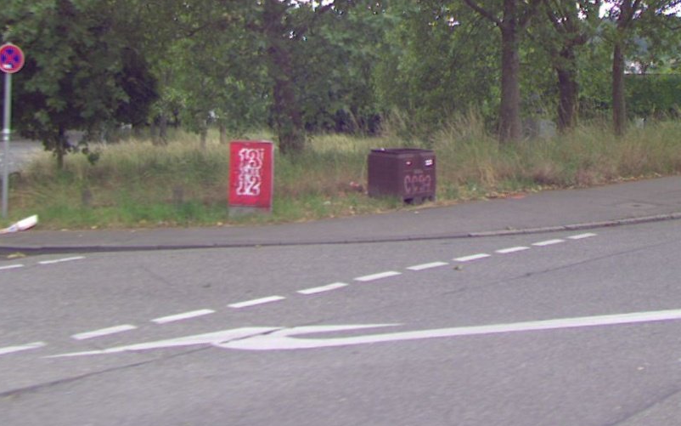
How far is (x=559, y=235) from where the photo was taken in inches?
406

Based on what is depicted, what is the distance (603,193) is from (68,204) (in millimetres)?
8216

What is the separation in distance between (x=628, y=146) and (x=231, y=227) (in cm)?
869

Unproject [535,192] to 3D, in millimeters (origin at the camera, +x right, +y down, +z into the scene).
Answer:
(3090, -325, 13524)

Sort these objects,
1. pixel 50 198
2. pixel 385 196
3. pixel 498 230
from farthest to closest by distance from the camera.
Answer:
pixel 50 198, pixel 385 196, pixel 498 230

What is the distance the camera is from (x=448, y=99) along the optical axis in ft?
90.4

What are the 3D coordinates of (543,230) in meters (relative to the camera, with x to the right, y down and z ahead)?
(2.53, 0.20, 10.72)

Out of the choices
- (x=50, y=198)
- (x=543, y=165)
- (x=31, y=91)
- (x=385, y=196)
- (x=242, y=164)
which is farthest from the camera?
(x=31, y=91)

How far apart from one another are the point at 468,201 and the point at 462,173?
5.39 feet

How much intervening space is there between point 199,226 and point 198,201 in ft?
3.11

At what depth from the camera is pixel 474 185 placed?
44.7ft

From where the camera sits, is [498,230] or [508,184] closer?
[498,230]

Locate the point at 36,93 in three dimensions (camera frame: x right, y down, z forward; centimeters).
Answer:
(-602, -225, 1644)

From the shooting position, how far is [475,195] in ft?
43.4

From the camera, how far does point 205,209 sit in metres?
11.8

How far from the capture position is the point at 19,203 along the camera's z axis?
45.4 ft

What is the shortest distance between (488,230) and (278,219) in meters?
2.81

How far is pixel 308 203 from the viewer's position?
12.2 m

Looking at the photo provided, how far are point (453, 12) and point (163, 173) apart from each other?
18.2m

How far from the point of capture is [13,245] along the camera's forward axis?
1062cm

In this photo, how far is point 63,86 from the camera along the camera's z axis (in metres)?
17.1

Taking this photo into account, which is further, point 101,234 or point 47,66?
point 47,66
